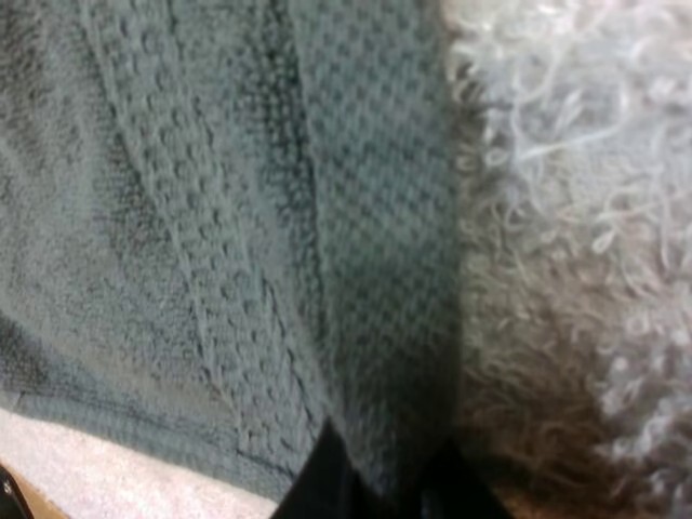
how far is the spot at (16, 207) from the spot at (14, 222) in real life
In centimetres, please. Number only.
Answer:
0.9
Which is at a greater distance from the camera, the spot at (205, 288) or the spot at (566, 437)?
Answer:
spot at (205, 288)
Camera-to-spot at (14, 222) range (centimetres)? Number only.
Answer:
24.6
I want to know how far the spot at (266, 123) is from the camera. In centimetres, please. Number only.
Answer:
12.7
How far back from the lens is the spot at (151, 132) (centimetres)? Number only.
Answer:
16.2
